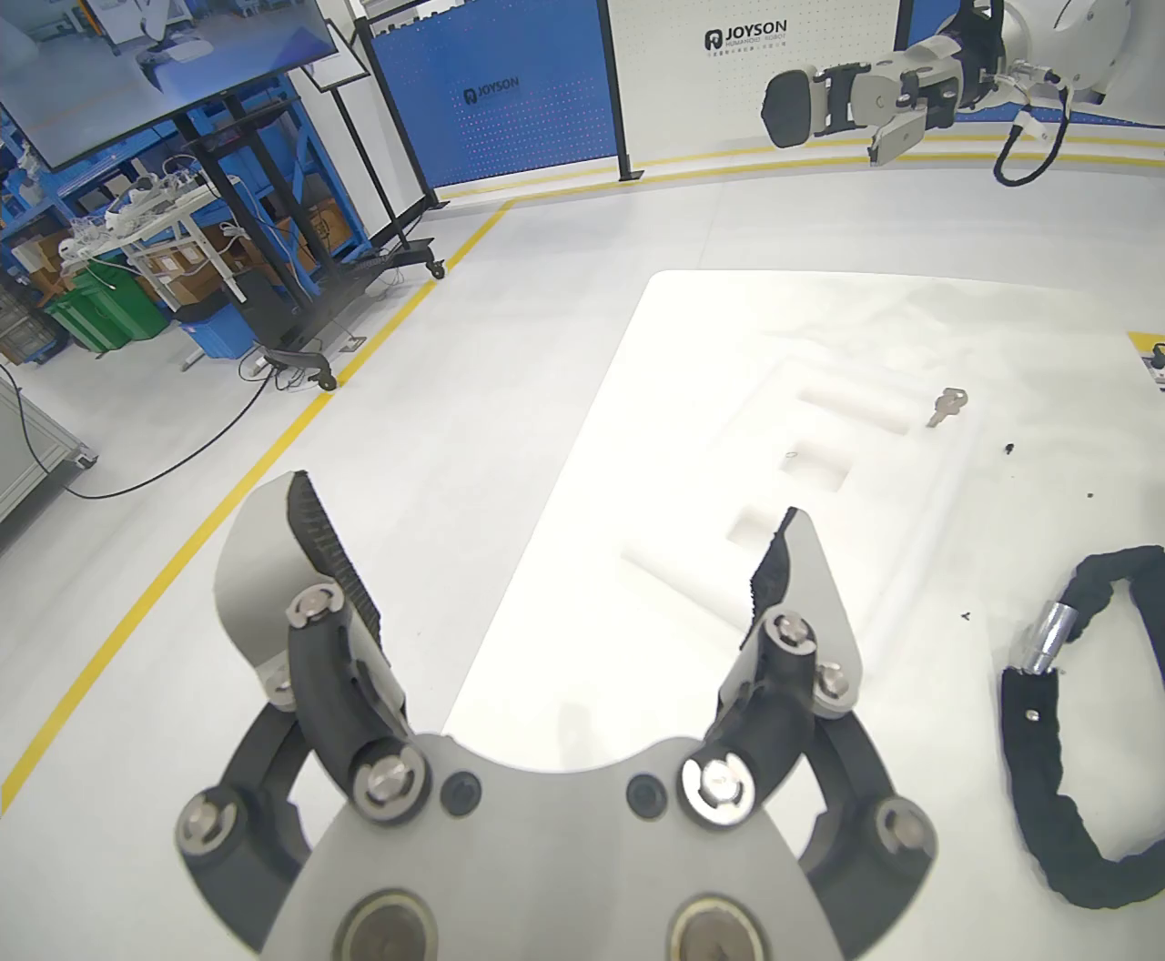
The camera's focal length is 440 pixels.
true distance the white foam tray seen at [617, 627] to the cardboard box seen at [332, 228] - 319.3 centimetres
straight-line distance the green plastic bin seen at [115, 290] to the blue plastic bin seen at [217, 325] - 132.5 centimetres
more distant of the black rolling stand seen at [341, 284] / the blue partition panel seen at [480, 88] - the blue partition panel
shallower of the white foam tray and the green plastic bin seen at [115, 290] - the white foam tray
